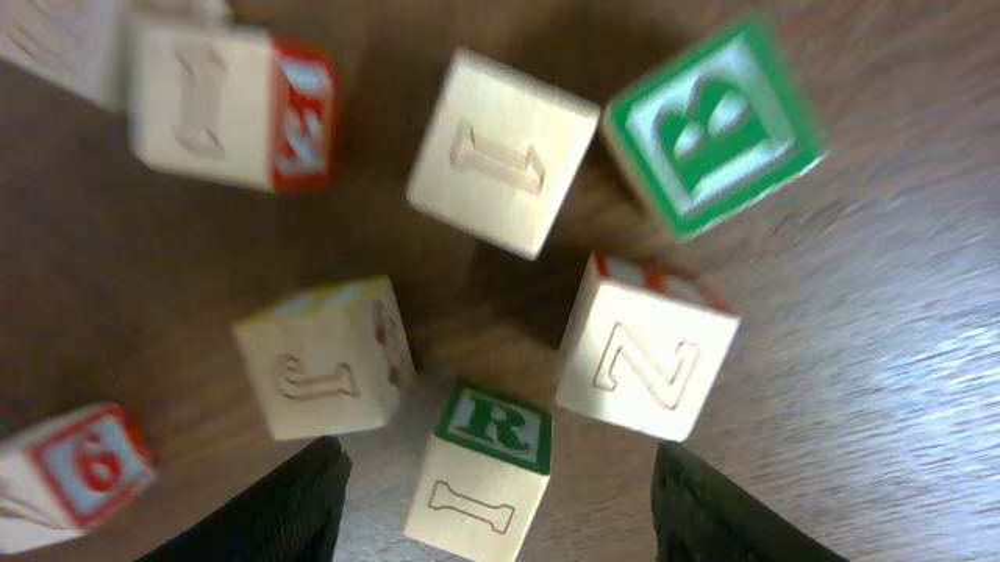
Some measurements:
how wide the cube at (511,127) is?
1.2in or so.
